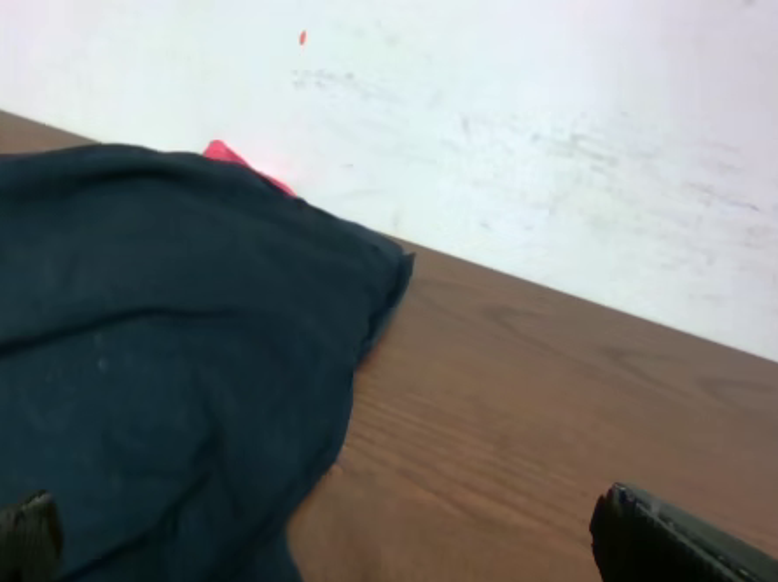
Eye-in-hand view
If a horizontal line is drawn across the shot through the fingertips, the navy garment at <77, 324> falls above it.
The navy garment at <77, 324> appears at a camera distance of 10.1 inches.
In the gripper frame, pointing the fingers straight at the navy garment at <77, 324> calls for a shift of 4.5 inches left and 1.8 inches down.
